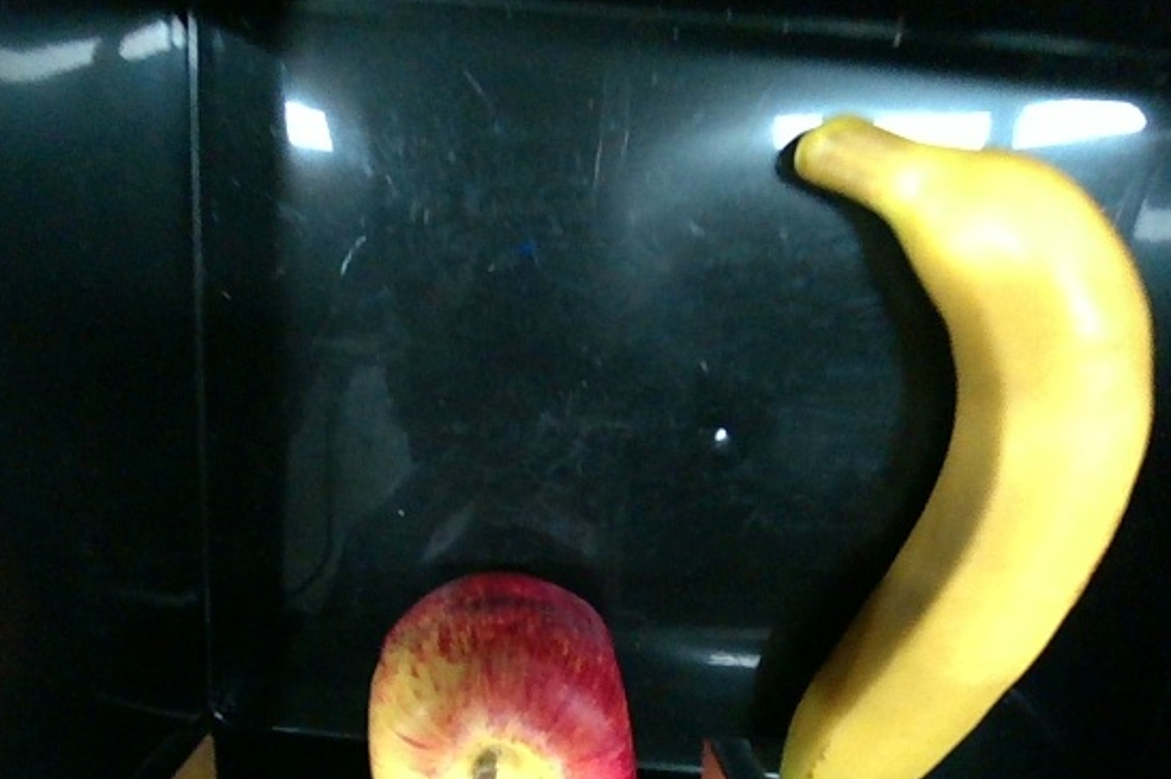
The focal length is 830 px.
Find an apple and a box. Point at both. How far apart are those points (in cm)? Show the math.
Apple: pixel (499, 722), depth ≈ 19.4 cm
Box: pixel (527, 341), depth ≈ 23.1 cm
Gap in the image plane ≈ 9.5 cm
Depth gap = 23.1 - 19.4 = 3.7 cm
Total distance = √(gap in the image plane² + depth gap²) = √(9.5² + 3.7²) = 10.2 cm
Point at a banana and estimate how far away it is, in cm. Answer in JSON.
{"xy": [987, 493], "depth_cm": 20.3}
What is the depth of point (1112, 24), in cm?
19.3
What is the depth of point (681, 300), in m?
0.23
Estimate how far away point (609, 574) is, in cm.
25.0
